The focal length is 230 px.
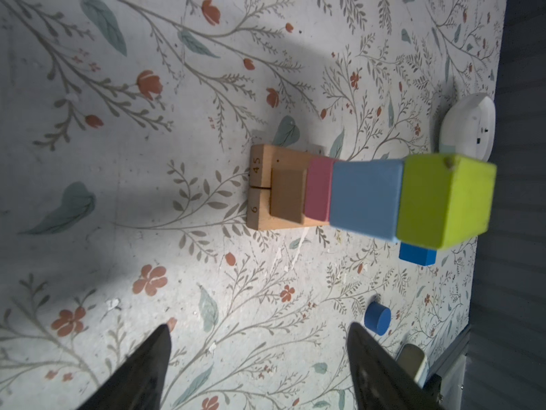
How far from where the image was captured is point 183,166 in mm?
125

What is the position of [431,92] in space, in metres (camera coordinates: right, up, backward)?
(0.203, 0.136, -0.311)

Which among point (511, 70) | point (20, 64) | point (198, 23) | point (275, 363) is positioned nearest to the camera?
point (20, 64)

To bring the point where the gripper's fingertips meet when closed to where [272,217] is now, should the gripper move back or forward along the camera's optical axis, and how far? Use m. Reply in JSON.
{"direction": "forward", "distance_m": 0.056}

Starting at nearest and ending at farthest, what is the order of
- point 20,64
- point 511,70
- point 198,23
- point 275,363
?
point 20,64 < point 198,23 < point 275,363 < point 511,70

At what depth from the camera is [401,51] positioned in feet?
0.835

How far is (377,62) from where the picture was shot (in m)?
0.230

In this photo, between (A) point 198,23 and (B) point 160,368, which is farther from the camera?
(A) point 198,23

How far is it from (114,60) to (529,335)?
0.793 meters

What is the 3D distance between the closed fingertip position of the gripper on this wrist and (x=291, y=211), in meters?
0.063

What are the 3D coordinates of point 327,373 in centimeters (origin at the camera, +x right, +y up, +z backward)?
(5.3, -15.6, -23.2)

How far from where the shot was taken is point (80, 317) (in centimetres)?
10.2

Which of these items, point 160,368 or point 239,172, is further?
point 239,172

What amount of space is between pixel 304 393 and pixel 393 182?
21.0 centimetres

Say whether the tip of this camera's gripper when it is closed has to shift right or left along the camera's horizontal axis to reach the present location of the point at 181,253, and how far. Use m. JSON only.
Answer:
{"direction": "left", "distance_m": 0.046}

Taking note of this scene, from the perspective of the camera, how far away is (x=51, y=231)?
0.093m

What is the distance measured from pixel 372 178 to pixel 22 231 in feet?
0.469

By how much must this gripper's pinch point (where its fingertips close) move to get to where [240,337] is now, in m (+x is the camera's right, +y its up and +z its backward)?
(-0.017, -0.036, -0.067)

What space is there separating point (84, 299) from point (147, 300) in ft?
0.092

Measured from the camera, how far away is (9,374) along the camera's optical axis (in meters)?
0.088

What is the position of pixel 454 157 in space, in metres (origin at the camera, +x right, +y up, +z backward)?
(0.057, 0.014, -0.076)

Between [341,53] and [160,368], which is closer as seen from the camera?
[160,368]

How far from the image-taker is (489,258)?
1.806ft

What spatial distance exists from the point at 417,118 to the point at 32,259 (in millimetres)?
365

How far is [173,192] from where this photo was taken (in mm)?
122

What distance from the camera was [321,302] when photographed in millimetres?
215

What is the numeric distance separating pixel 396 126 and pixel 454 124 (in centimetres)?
9.8
